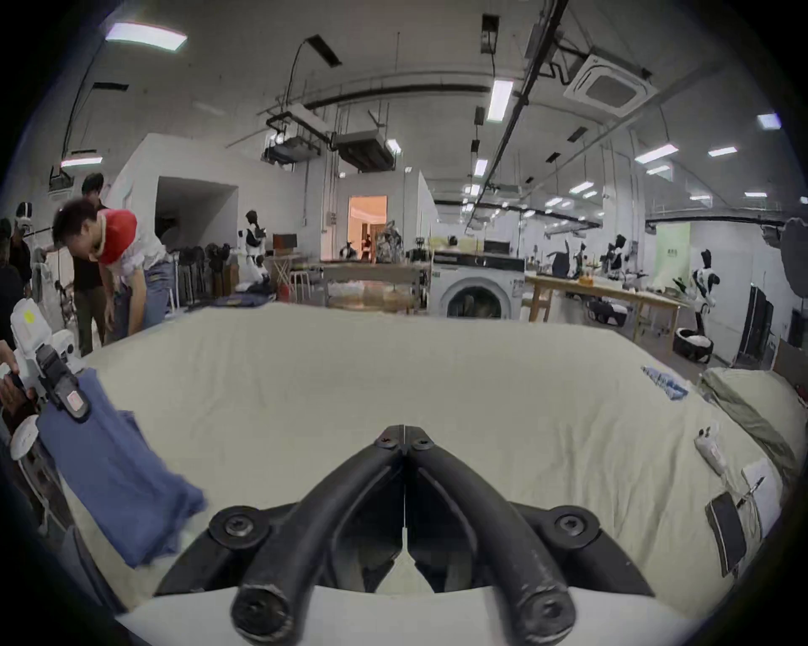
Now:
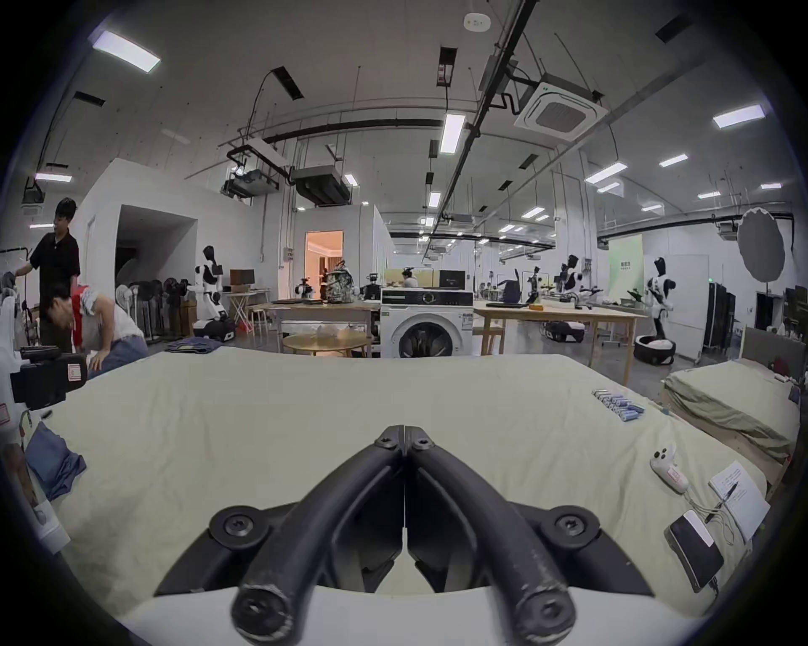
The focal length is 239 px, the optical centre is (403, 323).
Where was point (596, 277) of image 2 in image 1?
[642, 261]
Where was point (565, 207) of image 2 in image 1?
[614, 185]
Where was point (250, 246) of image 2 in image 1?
[292, 211]
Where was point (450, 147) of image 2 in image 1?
[497, 115]
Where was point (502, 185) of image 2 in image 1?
[550, 157]
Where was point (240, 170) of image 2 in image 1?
[280, 138]
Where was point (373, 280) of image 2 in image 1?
[419, 244]
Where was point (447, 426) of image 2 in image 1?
[507, 381]
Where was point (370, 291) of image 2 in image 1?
[416, 255]
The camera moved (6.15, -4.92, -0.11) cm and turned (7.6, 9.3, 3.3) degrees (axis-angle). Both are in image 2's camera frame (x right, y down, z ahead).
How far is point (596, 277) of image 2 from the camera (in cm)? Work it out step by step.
Match in image 1: (642, 261)
Lens distortion: too large to triangulate
Depth: about 511.2 cm
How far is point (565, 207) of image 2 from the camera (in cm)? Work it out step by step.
Match in image 1: (614, 185)
Lens distortion: too large to triangulate
Depth: about 518.1 cm
